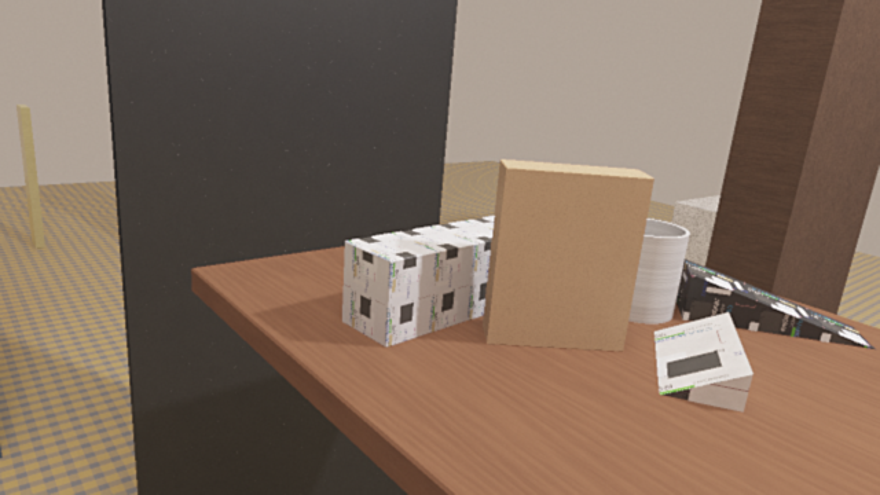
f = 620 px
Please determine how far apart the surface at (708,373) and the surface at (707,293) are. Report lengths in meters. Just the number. 0.171
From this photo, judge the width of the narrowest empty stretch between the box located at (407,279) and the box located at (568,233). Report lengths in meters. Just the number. 0.016
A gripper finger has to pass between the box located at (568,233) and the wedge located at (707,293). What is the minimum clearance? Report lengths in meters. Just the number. 0.107
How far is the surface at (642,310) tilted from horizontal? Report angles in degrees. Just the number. 90
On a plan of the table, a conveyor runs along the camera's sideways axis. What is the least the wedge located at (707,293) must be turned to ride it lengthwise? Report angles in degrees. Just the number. 13
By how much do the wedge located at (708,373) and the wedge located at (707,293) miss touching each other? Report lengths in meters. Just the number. 0.050
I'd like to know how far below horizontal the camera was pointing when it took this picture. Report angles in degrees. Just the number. 17
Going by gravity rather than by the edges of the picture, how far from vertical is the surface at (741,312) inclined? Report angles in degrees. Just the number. 0
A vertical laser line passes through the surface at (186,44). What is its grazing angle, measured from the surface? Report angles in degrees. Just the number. 0
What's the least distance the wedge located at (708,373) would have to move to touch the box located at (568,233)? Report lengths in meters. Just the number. 0.031
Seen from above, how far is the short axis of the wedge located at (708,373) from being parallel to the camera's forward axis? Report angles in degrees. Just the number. 73
